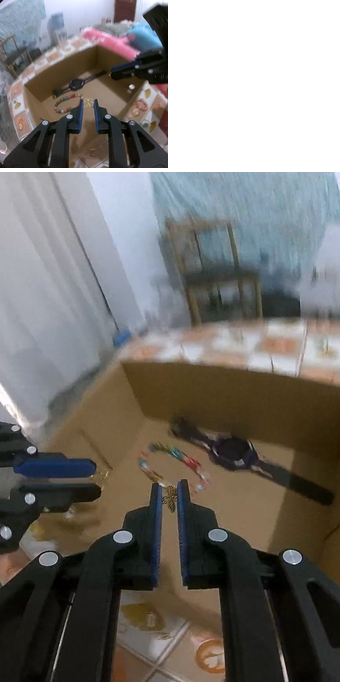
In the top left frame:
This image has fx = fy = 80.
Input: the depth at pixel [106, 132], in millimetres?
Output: Approx. 65 mm.
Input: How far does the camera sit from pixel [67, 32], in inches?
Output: Approx. 55 in.
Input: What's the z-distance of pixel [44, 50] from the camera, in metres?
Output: Approx. 1.51 m.
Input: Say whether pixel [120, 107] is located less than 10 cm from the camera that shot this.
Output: Nope.
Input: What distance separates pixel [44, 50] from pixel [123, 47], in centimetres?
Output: Approx. 167 cm.
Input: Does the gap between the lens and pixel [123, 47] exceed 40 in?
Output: Nope.
